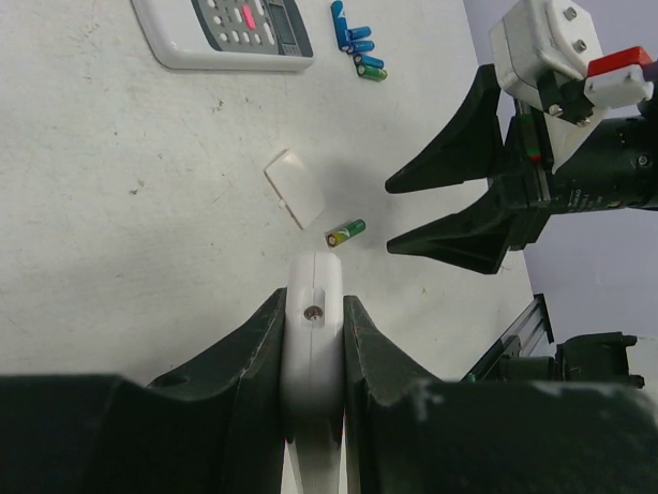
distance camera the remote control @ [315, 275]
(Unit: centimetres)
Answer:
11.5 centimetres
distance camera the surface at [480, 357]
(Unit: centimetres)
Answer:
50.1 centimetres
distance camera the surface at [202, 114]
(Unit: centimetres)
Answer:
24.0 centimetres
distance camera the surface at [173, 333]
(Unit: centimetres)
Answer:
20.1 centimetres
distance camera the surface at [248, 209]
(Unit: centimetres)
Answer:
25.4 centimetres
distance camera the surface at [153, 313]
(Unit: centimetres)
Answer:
19.5 centimetres
